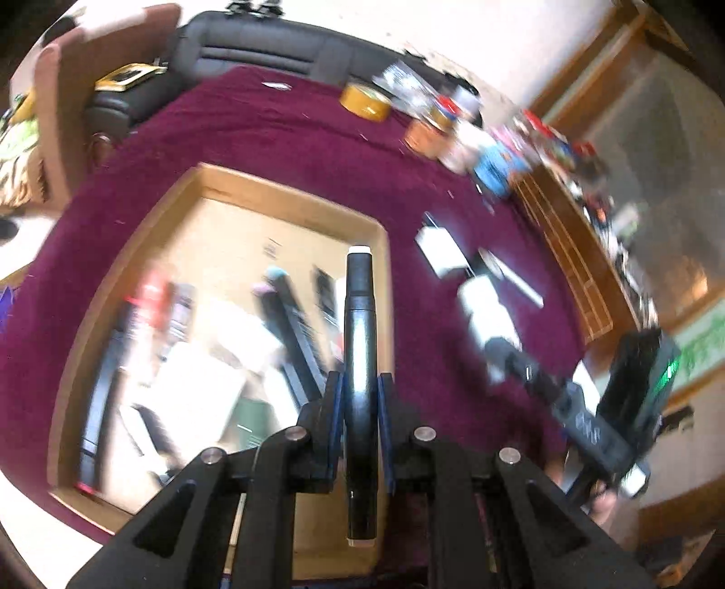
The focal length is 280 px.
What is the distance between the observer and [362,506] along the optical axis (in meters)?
0.095

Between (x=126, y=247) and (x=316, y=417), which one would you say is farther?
(x=126, y=247)

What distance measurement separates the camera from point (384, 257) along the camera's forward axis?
0.833 feet

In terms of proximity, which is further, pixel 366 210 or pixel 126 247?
pixel 366 210

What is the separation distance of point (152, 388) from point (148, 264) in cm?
11.1

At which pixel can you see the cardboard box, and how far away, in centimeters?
[290,193], 24.7 centimeters

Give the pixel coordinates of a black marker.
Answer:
[360, 326]

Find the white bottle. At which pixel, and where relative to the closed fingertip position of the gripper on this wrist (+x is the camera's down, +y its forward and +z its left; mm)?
[487,312], offset (-29, 64, -96)

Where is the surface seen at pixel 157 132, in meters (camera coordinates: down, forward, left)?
(-0.237, 0.251, 0.279)

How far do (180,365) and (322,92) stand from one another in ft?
2.168

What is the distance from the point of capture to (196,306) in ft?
0.615

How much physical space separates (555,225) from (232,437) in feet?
4.530

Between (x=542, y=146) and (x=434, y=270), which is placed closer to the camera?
(x=434, y=270)

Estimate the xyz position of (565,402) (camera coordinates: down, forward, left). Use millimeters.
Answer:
(59, 126, -123)

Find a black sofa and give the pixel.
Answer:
(271, 45)

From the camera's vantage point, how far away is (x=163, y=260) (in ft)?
0.626

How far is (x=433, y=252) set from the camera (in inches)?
12.94

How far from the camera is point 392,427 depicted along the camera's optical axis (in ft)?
0.273

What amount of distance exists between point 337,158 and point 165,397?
0.384 meters

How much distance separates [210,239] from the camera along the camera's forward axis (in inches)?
8.74

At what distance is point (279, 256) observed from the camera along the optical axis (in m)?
0.246
